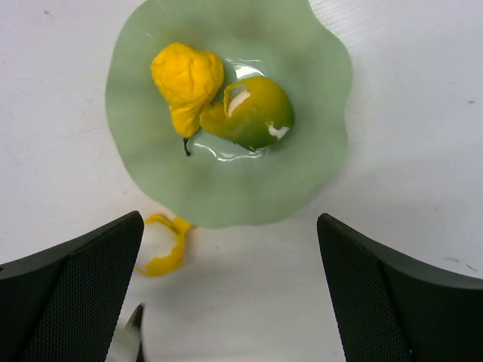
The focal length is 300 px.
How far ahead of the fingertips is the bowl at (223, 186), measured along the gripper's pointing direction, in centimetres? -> 11.7 cm ahead.
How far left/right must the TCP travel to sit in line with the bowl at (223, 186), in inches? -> For the bowl at (223, 186): 0.5 in left.
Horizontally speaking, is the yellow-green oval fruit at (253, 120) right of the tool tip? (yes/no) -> Yes.
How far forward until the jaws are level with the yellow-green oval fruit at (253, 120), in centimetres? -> It's 12.4 cm.
